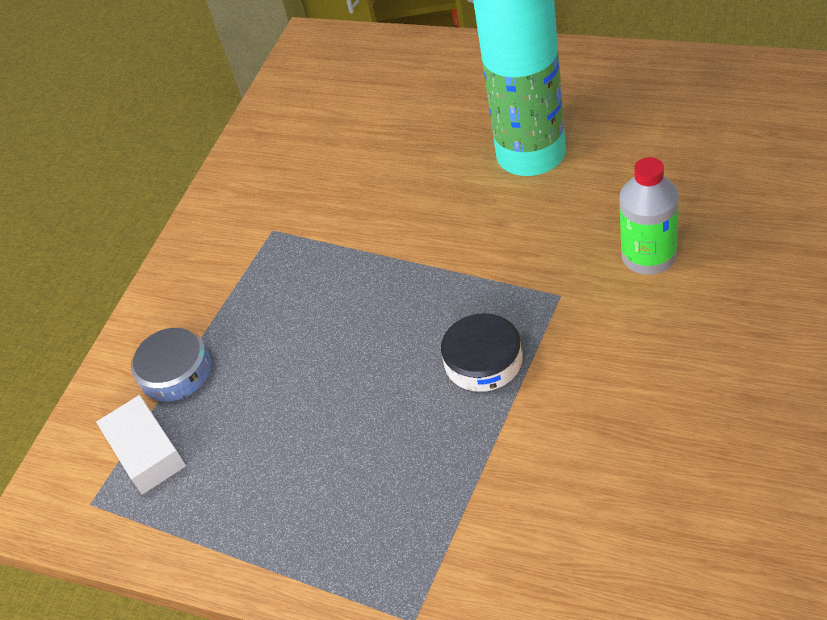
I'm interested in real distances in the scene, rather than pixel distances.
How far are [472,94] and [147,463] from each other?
2.176 feet

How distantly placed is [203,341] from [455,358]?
293mm

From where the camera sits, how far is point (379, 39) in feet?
5.17

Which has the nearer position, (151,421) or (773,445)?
(773,445)

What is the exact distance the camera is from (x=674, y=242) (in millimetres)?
1195

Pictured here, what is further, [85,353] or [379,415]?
[85,353]

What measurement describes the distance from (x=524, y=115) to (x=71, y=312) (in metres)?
1.65

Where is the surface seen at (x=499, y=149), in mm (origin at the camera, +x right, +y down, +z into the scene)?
(106, -198, 1342)

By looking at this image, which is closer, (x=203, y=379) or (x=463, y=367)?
(x=463, y=367)

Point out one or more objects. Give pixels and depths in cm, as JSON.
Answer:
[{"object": "box", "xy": [140, 444], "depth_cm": 114.3}]

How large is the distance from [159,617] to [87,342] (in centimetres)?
74.6

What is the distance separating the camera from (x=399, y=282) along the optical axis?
127.1cm

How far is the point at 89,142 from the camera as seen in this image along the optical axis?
9.846 feet

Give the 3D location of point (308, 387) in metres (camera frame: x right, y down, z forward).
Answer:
(-0.115, 0.085, 1.196)

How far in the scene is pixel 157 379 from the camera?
1.19m

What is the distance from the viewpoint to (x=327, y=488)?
3.643 feet

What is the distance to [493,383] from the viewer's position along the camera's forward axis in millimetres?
1139

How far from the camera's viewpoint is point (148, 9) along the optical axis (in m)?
3.37
